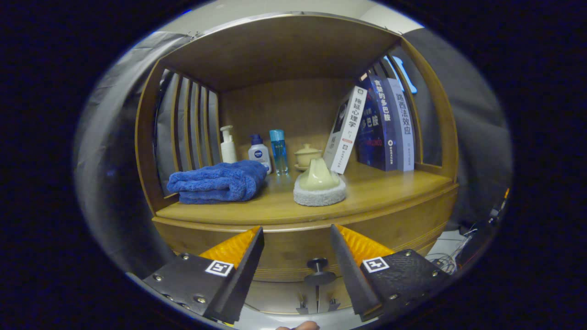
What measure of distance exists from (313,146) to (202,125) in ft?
1.208

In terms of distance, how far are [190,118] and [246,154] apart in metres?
0.241

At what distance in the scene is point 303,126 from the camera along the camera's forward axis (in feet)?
1.581

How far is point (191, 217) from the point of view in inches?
6.42

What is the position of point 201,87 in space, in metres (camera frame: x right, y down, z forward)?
(-0.299, -0.305, 0.329)

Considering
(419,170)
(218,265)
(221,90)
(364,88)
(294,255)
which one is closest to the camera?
(218,265)

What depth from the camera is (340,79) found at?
1.472 feet

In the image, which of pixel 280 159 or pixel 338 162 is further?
pixel 280 159

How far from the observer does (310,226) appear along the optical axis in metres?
0.145

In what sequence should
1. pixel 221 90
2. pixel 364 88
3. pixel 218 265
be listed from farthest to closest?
pixel 221 90, pixel 364 88, pixel 218 265

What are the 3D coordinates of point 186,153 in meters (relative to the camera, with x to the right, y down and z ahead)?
(-0.266, -0.050, 0.291)

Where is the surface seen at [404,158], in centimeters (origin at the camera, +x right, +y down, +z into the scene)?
(23.8, -3.3, 26.9)

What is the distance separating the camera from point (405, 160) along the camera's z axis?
10.58 inches

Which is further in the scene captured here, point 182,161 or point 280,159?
point 280,159

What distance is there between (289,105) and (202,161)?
34.6 centimetres

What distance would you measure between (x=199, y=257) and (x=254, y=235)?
62mm

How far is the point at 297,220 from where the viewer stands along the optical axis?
15.4cm

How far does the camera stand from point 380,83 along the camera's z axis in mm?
259

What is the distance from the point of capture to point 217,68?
28.2 cm

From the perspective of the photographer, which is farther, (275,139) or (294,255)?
(275,139)

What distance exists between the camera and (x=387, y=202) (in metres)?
0.153

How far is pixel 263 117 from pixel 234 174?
343 millimetres

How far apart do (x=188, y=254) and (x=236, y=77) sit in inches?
20.85
